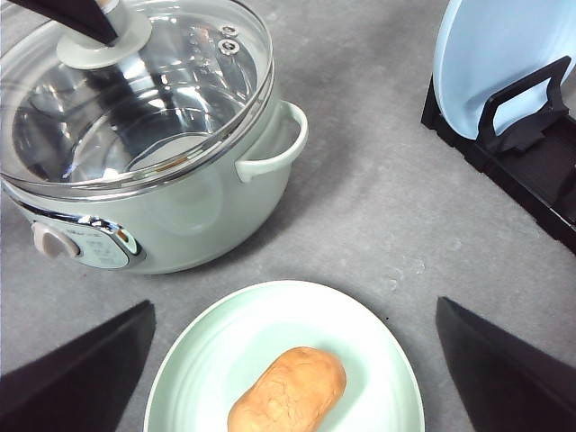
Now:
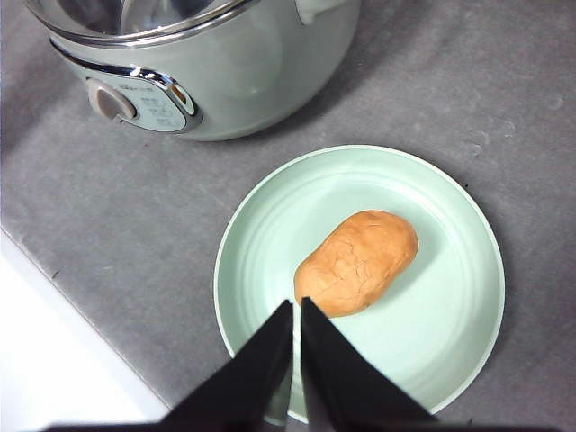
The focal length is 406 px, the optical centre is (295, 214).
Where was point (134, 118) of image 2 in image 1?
[77, 256]
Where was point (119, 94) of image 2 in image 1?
[64, 235]
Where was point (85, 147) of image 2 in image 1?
[20, 276]
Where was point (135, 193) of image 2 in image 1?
[67, 325]
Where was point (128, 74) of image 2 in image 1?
[76, 221]
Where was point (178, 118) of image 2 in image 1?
[121, 257]
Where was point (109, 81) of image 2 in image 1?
[56, 225]
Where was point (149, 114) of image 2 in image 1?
[93, 254]
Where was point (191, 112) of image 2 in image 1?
[134, 251]
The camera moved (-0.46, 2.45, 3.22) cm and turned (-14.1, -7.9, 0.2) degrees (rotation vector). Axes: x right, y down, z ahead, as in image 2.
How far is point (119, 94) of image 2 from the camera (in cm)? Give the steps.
Match in image 1: (64, 235)
Lens distortion: small
Corrected for the turn = (64, 235) rotated by (14.1, 7.9, -0.2) degrees = (130, 137)
Shift in y = 137 - 94 = 43 px
Pixels from centre = 137 - 214 = -77 px
Depth = (focal length * move down - pixels from centre * move ahead) / shift = (406 * 2.45 - (-77) * 3.22) / 43 = (994.7 - (-247.94)) / 43 = 1242.64 / 43 = 28.9 cm
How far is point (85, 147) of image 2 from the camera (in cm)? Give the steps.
Match in image 1: (20, 276)
Lens distortion: small
Corrected for the turn = (20, 276) rotated by (14.1, 7.9, -0.2) degrees = (97, 175)
Shift in y = 175 - 147 = 28 px
Pixels from centre = 175 - 214 = -39 px
Depth = (focal length * move down - pixels from centre * move ahead) / shift = (406 * 2.45 - (-39) * 3.22) / 28 = (994.7 - (-125.58)) / 28 = 1120.28 / 28 = 40.0 cm
